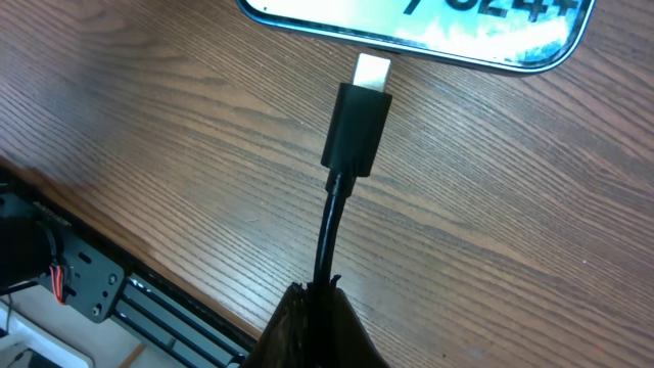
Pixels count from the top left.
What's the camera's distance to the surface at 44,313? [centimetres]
~142.4 centimetres

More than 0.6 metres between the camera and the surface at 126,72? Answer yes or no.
No

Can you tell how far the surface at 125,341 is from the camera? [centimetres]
~137.1 centimetres

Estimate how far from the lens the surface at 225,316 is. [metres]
~0.330 metres

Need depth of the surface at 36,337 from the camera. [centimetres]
~141.2 centimetres

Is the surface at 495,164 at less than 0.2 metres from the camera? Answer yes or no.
No

